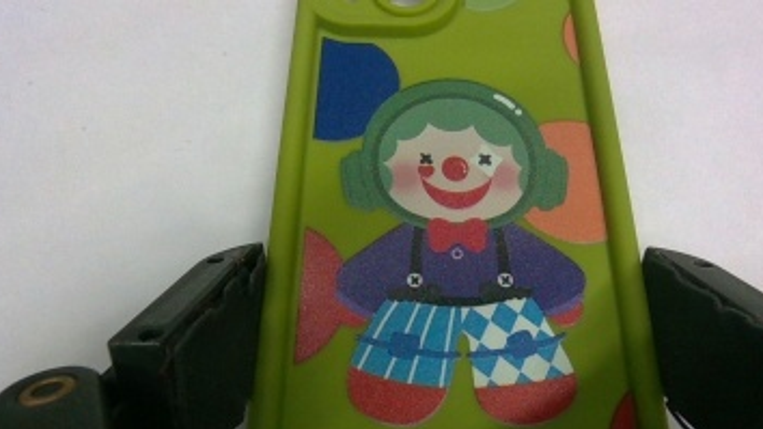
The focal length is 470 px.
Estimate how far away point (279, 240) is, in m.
0.088
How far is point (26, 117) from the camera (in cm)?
11.8
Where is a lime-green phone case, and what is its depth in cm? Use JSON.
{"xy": [455, 397], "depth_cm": 8.0}
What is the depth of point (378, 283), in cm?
8.6
